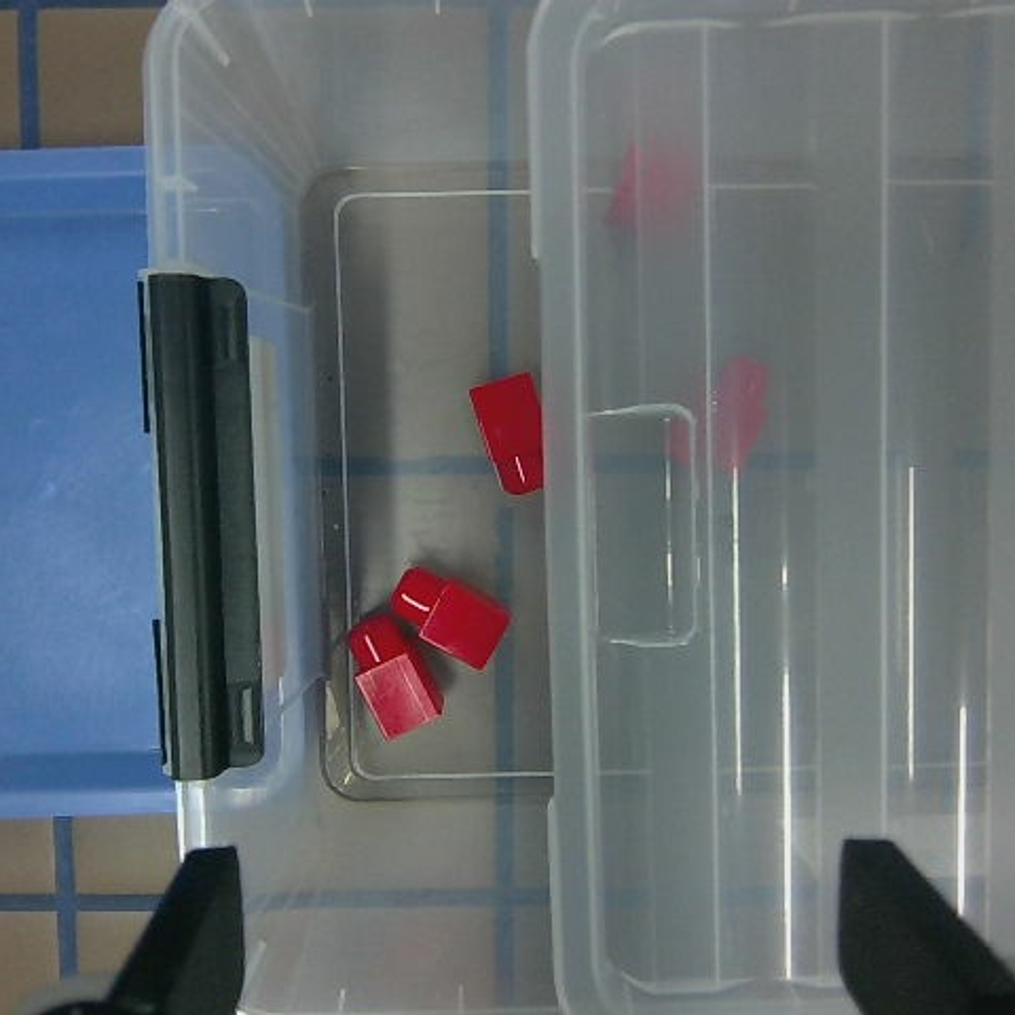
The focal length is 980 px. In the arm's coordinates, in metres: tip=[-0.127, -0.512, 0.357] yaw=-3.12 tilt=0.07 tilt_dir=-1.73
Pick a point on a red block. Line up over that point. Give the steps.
Red block: at (459, 622)
Where the gripper would land: (481, 597)
Offset right in the image: about -0.011 m
Offset up in the image: about -0.012 m
Image right, in the arm's axes = (cos(yaw), sin(yaw)) = (cos(-3.12), sin(-3.12)) = (-1.000, -0.022)
Image up, in the arm's axes = (-sin(yaw), cos(yaw)) = (0.022, -1.000)
Move = offset right * image right + offset up * image up = -0.011 * (-1.000, -0.022) + (-0.012) * (0.022, -1.000) = (0.011, 0.012) m
Goal = tip + move = (-0.127, -0.512) + (0.011, 0.012) = (-0.116, -0.500) m
Length of the move = sqrt(0.011^2 + 0.012^2) = 0.016 m
Already lined up (within 0.02 m)? 0.016 < 0.02, so yes
